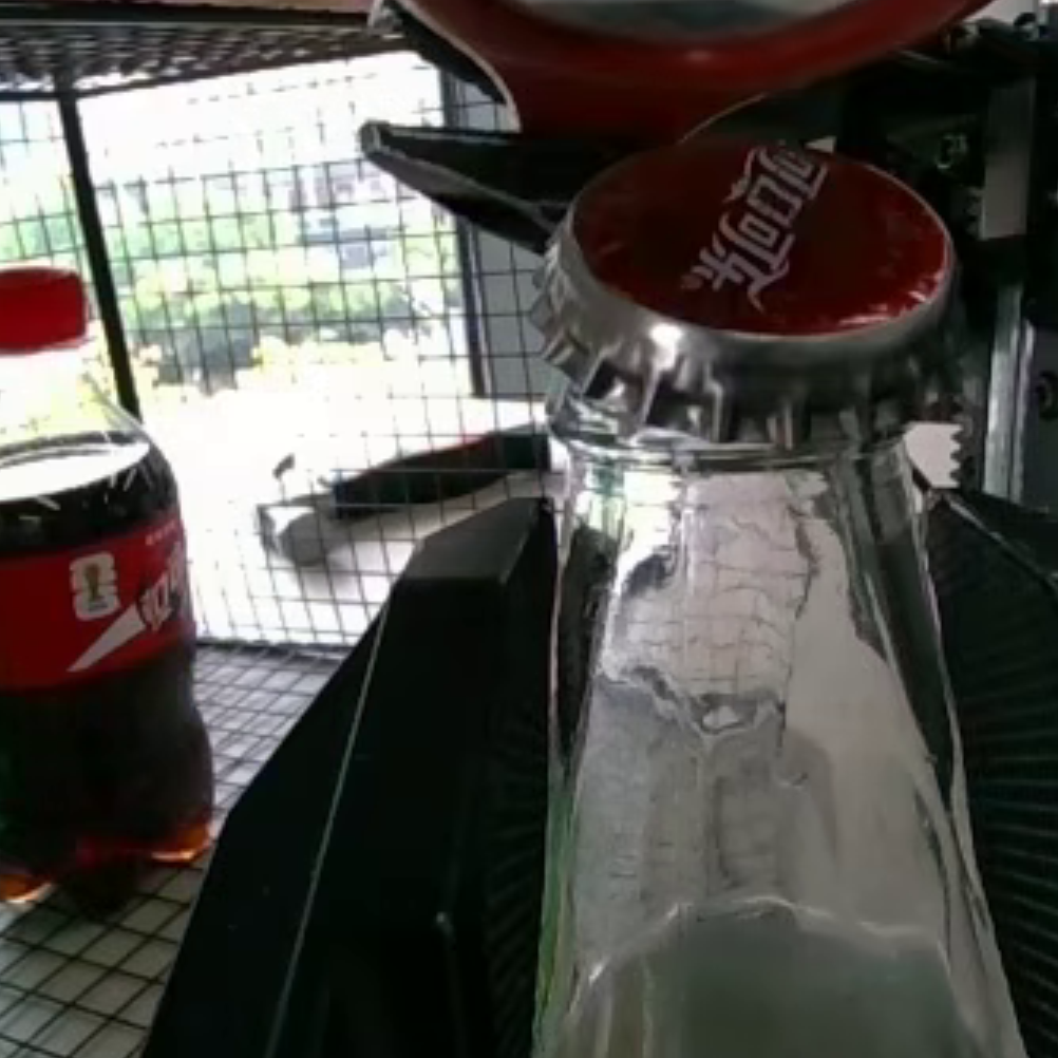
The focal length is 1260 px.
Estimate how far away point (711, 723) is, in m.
0.089
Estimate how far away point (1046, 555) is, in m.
0.085
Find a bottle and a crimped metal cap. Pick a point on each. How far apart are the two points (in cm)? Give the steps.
Bottle: pixel (45, 530), depth ≈ 28.2 cm
Crimped metal cap: pixel (742, 293), depth ≈ 8.5 cm
Difference across the image ≈ 14.3 cm
Depth difference = 28.2 - 8.5 = 19.7 cm
Straight-line distance = √(difference across the image² + depth difference²) = √(14.3² + 19.7²) = 24.3 cm
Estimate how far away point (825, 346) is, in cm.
8.2
